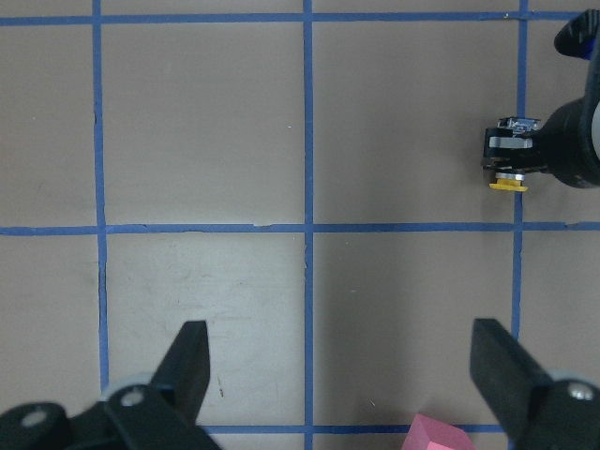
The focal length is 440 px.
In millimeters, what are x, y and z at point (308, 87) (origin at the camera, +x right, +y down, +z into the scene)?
(2, -153, 494)

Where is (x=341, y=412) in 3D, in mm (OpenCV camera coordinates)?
(40, 222, 514)

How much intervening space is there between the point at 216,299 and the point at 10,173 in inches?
10.87

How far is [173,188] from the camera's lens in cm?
50.1

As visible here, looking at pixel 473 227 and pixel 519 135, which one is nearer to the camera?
pixel 519 135

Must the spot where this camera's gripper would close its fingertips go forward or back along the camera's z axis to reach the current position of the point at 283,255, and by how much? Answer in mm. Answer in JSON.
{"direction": "forward", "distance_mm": 345}

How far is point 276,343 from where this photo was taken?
510mm

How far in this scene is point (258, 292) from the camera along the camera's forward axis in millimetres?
507

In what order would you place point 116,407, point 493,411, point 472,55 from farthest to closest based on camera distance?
1. point 472,55
2. point 493,411
3. point 116,407

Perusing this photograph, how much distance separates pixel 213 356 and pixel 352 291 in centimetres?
18.0

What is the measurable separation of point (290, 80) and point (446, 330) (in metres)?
0.338

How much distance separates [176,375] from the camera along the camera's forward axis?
0.112m

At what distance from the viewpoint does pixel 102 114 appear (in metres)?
0.497

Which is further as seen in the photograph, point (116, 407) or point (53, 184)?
point (53, 184)

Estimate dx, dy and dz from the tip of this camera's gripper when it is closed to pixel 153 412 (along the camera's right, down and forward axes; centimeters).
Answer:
(-4.5, 0.2, -6.5)

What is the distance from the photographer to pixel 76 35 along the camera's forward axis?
1.616ft

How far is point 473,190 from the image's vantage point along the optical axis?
0.499m

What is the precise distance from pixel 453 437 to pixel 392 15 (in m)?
0.470

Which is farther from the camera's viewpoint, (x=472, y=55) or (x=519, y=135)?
(x=472, y=55)

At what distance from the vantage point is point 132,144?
1.637 ft

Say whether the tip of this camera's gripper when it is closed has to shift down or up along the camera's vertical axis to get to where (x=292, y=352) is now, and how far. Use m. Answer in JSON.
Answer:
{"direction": "down", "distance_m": 0.111}

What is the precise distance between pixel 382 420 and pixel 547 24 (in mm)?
489

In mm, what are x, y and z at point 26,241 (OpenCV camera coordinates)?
(-325, 20, 505)

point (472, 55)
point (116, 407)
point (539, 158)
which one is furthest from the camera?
point (472, 55)

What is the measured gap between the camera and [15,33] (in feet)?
1.617

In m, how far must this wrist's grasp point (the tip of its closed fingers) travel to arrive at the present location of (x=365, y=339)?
0.367

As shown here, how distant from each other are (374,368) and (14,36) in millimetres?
560
